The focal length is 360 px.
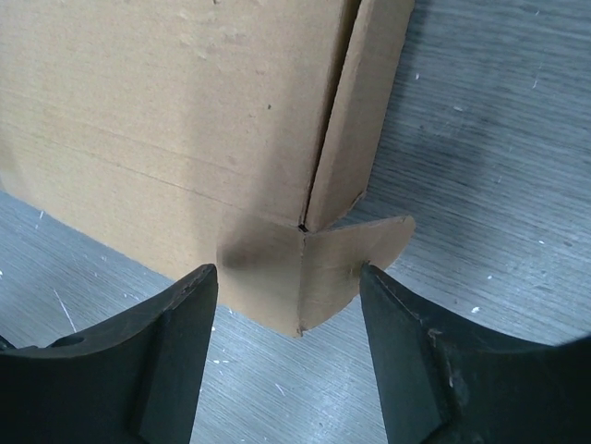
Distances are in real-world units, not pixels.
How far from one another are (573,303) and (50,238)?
0.366 m

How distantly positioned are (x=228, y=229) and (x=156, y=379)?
6.5 centimetres

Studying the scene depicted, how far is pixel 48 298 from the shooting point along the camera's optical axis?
0.345m

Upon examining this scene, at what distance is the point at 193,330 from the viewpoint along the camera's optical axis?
0.115 meters

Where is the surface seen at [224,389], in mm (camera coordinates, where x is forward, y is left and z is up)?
(265, 48, -120)

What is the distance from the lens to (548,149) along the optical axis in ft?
0.452

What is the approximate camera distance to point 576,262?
144mm

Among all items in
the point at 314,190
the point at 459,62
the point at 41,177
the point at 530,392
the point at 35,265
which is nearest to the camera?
the point at 530,392

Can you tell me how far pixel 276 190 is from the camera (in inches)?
4.79

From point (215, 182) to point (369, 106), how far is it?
6.2 centimetres

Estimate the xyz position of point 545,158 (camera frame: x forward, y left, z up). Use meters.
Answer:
(0.139, -0.099, 0.026)

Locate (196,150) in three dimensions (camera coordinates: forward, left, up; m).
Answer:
(0.134, 0.035, 0.028)

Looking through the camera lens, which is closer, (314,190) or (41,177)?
(314,190)

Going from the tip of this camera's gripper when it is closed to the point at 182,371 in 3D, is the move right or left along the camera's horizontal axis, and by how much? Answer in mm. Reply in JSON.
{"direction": "left", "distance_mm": 29}

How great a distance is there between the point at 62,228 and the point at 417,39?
0.976 ft

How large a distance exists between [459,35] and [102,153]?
0.514ft

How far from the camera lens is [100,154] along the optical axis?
0.161 meters

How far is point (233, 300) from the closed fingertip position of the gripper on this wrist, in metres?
0.026

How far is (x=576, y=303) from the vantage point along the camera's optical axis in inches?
5.85

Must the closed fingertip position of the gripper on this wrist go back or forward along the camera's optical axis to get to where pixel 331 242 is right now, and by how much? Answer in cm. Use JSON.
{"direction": "back", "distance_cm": 2.2}

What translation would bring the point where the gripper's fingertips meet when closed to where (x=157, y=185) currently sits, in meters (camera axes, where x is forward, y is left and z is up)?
(0.000, 0.053, 0.035)

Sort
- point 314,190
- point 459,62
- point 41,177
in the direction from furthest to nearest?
point 41,177 > point 459,62 > point 314,190

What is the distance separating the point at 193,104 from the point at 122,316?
76mm

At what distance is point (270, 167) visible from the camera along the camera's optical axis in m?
0.121

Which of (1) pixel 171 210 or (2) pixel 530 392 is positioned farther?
(1) pixel 171 210

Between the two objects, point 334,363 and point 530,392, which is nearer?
point 530,392

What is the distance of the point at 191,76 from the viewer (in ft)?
0.415
